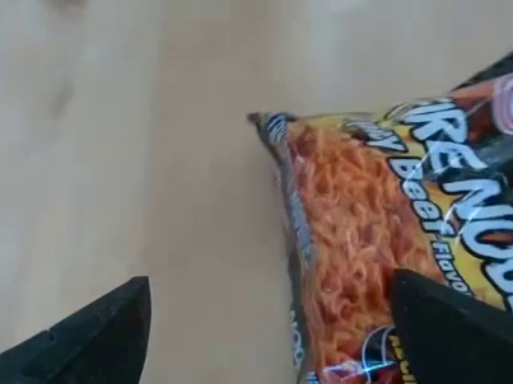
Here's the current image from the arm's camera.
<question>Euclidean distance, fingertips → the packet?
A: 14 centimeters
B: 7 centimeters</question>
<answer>B</answer>
